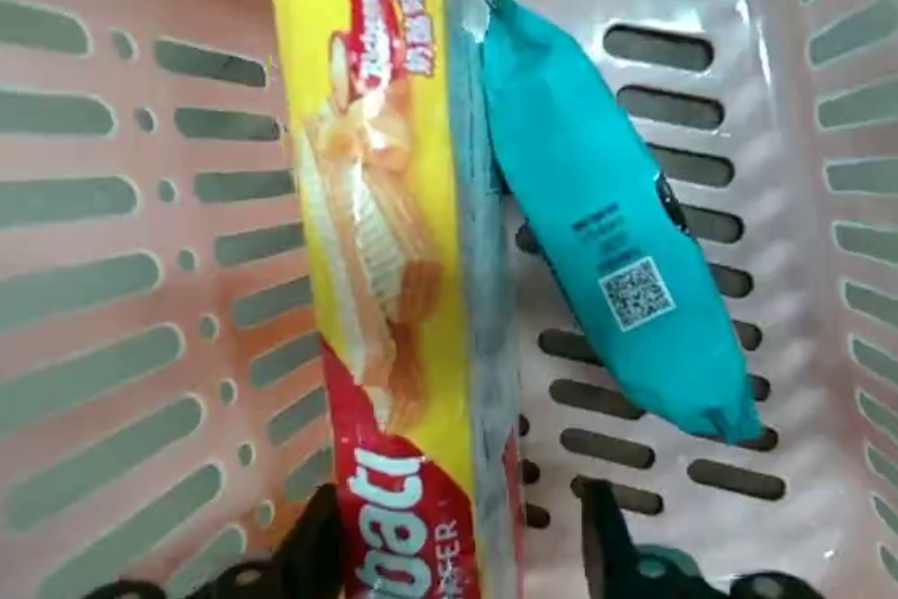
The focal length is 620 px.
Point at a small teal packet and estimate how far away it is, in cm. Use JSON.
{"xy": [620, 261], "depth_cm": 15.5}
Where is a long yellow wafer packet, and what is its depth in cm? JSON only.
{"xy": [390, 301], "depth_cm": 11.4}
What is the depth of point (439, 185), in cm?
11.2
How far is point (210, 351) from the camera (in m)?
0.15
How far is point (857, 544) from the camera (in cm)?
19.8
